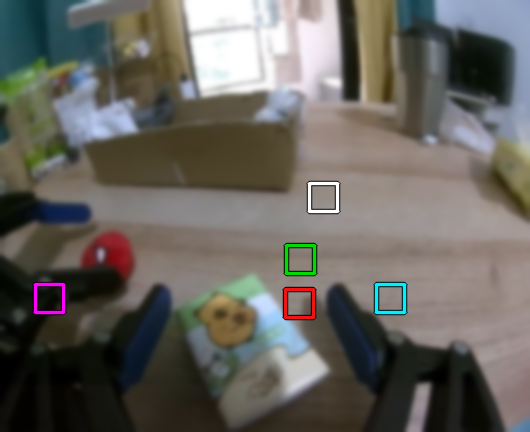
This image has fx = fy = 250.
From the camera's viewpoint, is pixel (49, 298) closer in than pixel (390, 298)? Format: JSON {"estimate": true}
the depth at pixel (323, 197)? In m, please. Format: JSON {"estimate_m": 0.213}
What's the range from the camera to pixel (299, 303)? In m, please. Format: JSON {"estimate_m": 0.134}
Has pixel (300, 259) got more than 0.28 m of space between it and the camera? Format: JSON {"estimate": false}
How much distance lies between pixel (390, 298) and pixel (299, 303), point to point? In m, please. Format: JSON {"estimate_m": 0.056}
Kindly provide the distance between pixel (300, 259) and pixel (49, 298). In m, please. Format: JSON {"estimate_m": 0.150}
